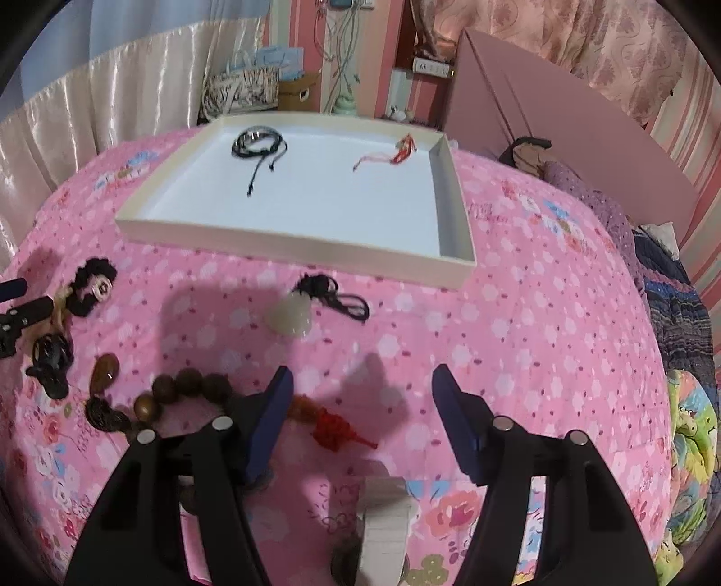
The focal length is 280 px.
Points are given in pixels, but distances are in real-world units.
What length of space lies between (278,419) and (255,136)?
1.216 feet

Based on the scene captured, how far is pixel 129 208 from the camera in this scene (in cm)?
20.0

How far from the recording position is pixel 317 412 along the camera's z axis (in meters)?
0.150

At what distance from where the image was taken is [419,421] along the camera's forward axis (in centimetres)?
15.6

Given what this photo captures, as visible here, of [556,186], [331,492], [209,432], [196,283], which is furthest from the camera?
[556,186]

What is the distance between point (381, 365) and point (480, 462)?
0.117 m

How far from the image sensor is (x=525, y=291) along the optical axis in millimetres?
216

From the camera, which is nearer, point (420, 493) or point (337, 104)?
point (420, 493)

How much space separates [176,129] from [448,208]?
744 mm

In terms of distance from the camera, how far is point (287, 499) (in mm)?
121

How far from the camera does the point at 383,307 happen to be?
0.659 ft

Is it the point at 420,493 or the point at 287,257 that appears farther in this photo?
the point at 287,257

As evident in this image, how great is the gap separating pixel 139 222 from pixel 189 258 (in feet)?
0.215

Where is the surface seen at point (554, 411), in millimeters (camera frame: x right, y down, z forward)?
(145, 87, 158)

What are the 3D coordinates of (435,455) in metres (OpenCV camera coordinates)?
(0.045, 0.096, 0.143)

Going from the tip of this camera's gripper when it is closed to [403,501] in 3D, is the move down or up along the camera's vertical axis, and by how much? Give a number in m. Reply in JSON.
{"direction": "down", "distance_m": 0.056}

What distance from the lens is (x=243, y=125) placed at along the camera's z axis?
32.8 cm

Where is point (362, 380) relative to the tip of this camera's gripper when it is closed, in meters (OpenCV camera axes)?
(0.000, 0.016, 0.039)

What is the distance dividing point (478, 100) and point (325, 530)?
1206 mm

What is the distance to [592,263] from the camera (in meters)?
0.258

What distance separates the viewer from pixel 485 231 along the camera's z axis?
0.832ft

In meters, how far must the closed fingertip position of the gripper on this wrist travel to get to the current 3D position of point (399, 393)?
0.050

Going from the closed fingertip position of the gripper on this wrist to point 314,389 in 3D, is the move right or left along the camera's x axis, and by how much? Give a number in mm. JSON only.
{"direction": "left", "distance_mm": 30}

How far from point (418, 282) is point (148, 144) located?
0.495 m

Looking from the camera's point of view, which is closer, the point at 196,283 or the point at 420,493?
the point at 420,493

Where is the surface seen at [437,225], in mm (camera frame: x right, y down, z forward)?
(74, -68, 256)

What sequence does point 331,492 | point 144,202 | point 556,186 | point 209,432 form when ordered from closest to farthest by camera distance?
point 209,432, point 331,492, point 144,202, point 556,186
